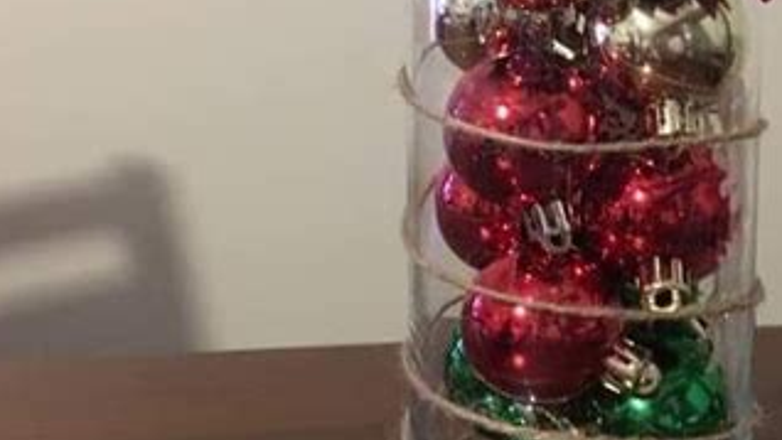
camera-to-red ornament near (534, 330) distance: 728 mm
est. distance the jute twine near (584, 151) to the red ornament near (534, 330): 54 mm
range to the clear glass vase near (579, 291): 731 mm
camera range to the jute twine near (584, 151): 722 mm
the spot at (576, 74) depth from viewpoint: 737 mm
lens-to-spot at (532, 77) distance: 735 mm
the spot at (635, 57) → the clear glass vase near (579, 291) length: 70 mm
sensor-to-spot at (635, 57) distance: 733 mm
